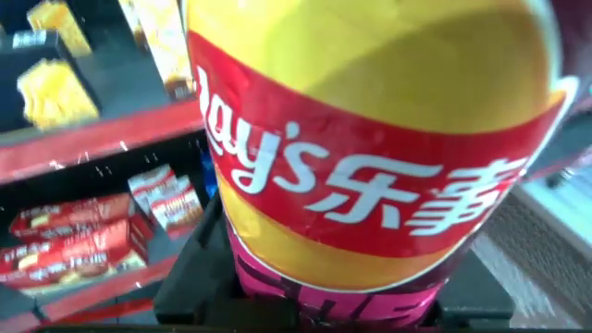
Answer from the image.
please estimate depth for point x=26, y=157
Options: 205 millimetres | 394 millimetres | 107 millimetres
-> 394 millimetres
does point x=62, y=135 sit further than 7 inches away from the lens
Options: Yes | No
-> Yes
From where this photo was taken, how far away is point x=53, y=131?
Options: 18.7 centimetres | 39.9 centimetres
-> 39.9 centimetres
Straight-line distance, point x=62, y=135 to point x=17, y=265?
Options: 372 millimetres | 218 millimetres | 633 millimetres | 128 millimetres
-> 372 millimetres
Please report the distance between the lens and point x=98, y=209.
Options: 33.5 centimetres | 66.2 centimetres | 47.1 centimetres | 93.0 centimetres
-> 66.2 centimetres
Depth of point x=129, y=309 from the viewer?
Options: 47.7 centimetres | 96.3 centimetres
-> 96.3 centimetres
